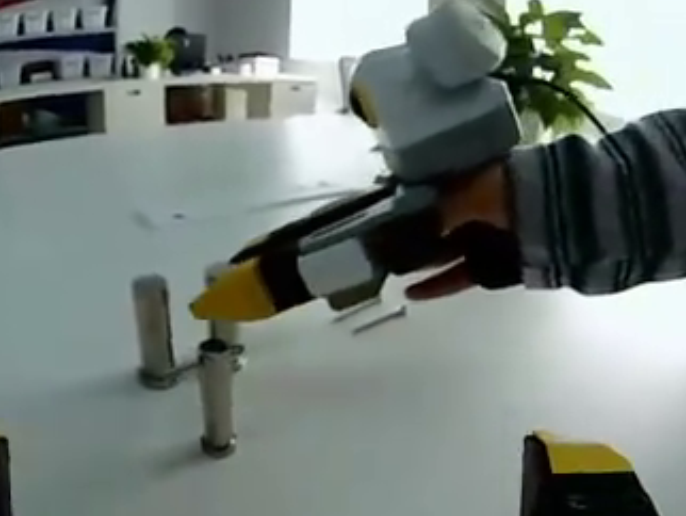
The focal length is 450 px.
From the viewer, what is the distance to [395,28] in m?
3.16

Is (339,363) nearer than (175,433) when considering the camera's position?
No

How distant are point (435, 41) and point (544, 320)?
26.4cm

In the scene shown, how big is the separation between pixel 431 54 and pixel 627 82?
253.3 centimetres

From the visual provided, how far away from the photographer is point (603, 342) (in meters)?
0.33

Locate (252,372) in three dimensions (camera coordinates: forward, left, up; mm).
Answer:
(263, 53, -69)

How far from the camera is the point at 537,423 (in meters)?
0.25

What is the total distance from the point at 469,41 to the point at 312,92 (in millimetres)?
3395

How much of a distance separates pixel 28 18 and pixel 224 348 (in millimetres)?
5089

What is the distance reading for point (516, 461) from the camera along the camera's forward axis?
0.22 m

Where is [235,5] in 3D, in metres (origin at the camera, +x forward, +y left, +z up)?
(4.718, 1.177, 3.040)

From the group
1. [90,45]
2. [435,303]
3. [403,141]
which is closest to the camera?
[403,141]

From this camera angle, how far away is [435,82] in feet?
0.60

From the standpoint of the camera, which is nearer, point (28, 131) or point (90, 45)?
point (28, 131)

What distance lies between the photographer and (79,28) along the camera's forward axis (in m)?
3.79

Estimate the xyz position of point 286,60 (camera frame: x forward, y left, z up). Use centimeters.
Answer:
(427.0, 51.6, 200.0)

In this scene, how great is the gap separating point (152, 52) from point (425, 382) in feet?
10.71

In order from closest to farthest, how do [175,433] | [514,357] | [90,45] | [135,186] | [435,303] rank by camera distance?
[175,433] < [514,357] < [435,303] < [135,186] < [90,45]

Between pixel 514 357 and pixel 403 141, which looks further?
pixel 514 357

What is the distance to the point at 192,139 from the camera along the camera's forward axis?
0.86 meters

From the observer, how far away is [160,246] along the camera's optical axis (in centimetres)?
40.1

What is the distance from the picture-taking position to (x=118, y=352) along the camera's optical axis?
25.6 centimetres

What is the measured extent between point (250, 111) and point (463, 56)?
11.575 ft
